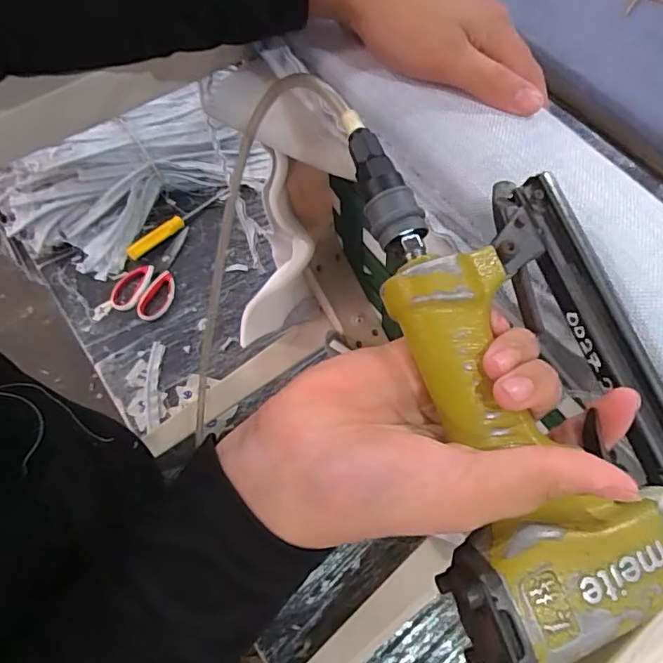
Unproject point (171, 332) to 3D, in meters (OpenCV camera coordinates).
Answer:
(-0.275, 0.002, 0.924)

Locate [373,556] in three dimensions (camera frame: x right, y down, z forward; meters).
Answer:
(0.058, 0.313, 0.750)

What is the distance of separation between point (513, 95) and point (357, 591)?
642 millimetres

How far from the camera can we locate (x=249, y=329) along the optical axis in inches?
30.72

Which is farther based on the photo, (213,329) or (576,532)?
(213,329)

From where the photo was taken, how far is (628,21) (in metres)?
1.434

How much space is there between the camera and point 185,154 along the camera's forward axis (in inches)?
40.25

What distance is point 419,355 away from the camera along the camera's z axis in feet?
0.817

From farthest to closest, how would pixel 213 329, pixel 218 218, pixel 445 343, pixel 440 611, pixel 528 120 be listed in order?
pixel 218 218 > pixel 213 329 > pixel 440 611 > pixel 528 120 > pixel 445 343

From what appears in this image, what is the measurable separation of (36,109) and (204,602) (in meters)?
0.351

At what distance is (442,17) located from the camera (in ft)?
1.083

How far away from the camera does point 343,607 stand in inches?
28.47

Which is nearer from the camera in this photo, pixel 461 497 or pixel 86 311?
pixel 461 497

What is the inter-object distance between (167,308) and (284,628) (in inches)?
21.36

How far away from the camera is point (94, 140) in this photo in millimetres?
971

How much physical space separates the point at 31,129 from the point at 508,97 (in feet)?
1.094

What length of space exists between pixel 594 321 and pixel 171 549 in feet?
0.741

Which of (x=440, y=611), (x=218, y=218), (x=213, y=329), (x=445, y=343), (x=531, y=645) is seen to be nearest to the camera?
(x=531, y=645)

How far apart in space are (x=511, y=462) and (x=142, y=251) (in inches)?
36.05

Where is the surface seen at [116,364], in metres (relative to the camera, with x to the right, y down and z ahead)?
(-0.356, 0.054, 0.890)

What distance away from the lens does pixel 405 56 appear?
344mm

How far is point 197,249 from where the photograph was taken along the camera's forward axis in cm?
101.5
